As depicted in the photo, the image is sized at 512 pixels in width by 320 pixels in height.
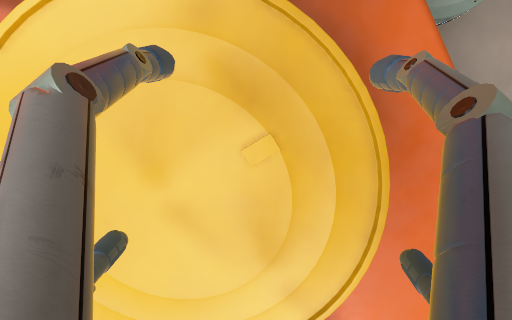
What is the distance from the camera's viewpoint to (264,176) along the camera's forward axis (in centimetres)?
21.5

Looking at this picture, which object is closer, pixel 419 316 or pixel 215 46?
pixel 215 46

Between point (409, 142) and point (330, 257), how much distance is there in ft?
0.593

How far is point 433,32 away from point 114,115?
12.02 inches

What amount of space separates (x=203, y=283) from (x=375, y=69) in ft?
0.668

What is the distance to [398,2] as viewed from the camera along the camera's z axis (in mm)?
295

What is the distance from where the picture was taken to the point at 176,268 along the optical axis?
243mm

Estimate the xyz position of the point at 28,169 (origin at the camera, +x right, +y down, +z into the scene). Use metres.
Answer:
(-0.037, 0.002, 0.049)

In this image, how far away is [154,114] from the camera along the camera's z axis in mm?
205

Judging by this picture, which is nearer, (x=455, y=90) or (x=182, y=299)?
(x=455, y=90)

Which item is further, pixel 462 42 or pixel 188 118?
pixel 462 42

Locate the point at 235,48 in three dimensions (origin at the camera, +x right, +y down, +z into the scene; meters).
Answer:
(-0.013, -0.069, 0.188)

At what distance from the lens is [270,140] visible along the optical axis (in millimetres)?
204

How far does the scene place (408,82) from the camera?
0.103m

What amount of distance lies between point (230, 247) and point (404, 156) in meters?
0.228

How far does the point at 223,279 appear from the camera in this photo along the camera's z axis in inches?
9.62

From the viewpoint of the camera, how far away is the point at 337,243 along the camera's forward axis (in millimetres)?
229

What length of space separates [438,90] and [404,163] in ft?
0.958

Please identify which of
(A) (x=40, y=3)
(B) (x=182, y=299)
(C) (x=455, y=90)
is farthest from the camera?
(B) (x=182, y=299)

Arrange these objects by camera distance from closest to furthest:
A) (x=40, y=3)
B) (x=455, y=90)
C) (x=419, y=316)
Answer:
(x=455, y=90), (x=40, y=3), (x=419, y=316)

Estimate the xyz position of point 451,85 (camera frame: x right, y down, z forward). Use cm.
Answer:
(5.0, -1.9, 7.7)

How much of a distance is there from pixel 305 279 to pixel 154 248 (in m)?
0.122

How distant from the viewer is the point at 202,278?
0.245 metres
